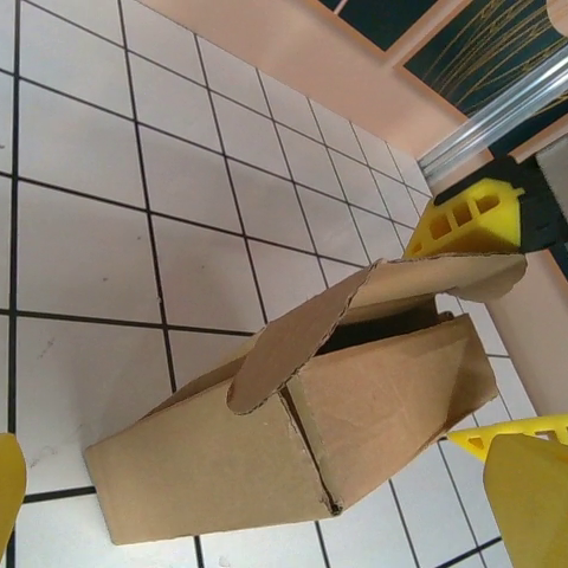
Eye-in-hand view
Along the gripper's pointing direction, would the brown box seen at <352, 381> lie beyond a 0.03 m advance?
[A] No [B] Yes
[B] Yes
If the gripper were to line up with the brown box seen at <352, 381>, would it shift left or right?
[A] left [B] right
[B] right
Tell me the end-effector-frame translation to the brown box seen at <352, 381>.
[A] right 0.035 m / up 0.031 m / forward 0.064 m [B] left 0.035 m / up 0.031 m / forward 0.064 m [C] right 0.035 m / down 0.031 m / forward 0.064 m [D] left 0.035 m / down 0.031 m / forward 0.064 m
[C] right 0.035 m / down 0.031 m / forward 0.064 m
